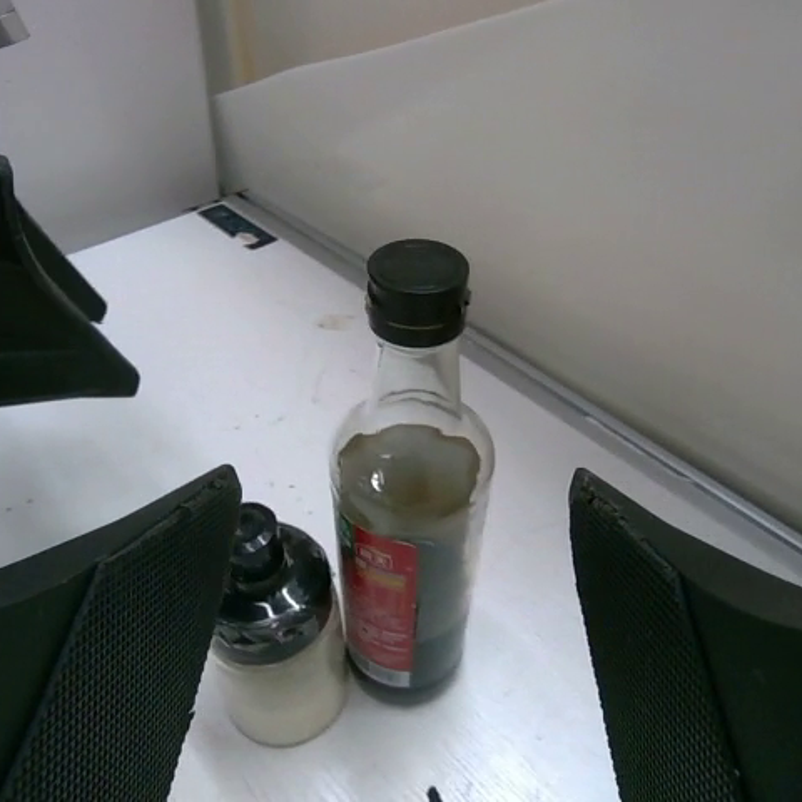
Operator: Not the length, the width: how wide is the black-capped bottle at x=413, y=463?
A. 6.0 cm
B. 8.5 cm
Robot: A
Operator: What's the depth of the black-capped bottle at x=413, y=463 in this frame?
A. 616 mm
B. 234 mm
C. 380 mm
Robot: B
